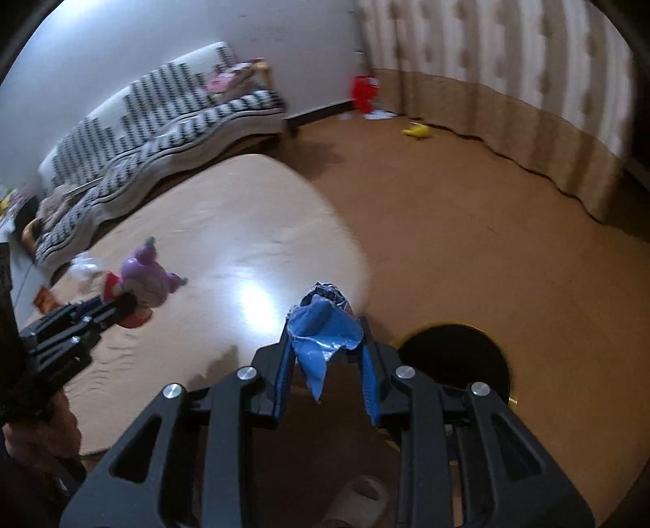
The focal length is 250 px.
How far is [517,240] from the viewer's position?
0.776 meters

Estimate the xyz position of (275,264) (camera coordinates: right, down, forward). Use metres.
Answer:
(-0.059, -0.002, 0.284)

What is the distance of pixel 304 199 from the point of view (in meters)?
0.359

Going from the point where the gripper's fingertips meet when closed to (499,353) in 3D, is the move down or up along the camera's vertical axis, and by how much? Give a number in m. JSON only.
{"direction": "down", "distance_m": 0.117}

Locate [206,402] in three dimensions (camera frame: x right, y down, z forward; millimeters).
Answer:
(-39, 44, 65)

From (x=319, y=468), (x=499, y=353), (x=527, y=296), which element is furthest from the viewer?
(x=527, y=296)

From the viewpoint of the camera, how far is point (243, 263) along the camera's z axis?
0.967ft

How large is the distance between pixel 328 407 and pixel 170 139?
122.7 centimetres

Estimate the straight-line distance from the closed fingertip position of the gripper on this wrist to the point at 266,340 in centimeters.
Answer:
11.6

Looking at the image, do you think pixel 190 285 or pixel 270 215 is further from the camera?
pixel 270 215

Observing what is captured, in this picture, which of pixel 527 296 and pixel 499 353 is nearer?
pixel 499 353

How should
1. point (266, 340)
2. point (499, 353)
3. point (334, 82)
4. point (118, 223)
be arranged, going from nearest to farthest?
point (266, 340), point (499, 353), point (118, 223), point (334, 82)

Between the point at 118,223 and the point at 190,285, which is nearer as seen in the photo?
the point at 190,285

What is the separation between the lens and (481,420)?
0.050 m

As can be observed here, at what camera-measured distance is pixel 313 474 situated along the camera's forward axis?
0.450 m

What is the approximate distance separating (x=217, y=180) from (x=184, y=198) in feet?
0.266

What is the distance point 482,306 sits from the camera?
2.136 feet

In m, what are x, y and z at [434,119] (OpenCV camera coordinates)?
(0.811, -1.095, 1.496)

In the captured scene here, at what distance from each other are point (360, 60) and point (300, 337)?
248.0cm

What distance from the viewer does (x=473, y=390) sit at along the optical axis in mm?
62

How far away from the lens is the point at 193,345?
0.229 m

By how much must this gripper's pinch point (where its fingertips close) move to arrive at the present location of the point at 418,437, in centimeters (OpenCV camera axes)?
(2.2, 0.6, -8.1)

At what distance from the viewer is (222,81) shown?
38.89 inches

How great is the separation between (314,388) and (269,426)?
26mm

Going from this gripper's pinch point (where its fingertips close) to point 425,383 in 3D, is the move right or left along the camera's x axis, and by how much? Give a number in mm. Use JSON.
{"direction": "right", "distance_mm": 29}

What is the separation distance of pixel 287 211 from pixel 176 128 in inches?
43.18

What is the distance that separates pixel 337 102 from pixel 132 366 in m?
2.354
